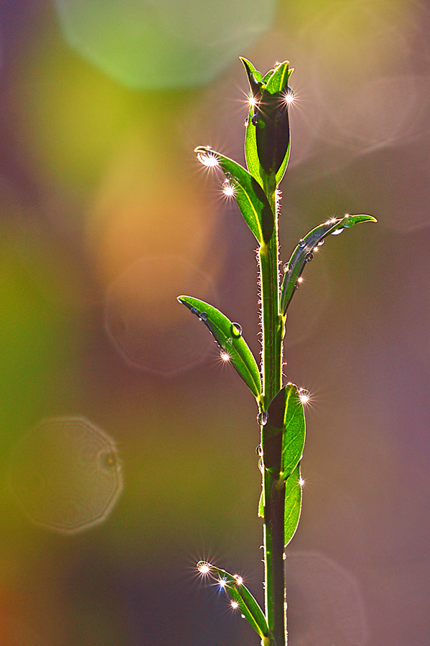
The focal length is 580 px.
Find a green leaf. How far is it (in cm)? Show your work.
Location: (274, 123)
Endpoints: (276, 181), (280, 63)
Apparent size = sqrt((280 - 276)^2 + (181 - 63)^2) = 118 px
Real size: about 1.5 cm
Distance = focal length * real size / apparent size = 580 * 1.5 / 118 = 7.4 cm
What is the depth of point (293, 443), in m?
0.072
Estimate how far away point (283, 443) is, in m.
0.071
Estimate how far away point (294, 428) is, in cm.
7.1
